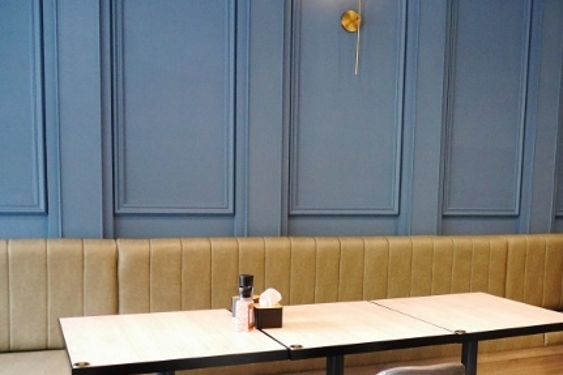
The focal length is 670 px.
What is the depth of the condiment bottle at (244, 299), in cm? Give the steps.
Edge pixels: (242, 274), (243, 332)
True size ≈ 23.9 cm
Size in pixels = √((243 - 242)² + (332 - 274)²) = 58 px
Distance from the camera = focal length · true size / size in pixels = 670 · 23.9 / 58 = 276.1 cm
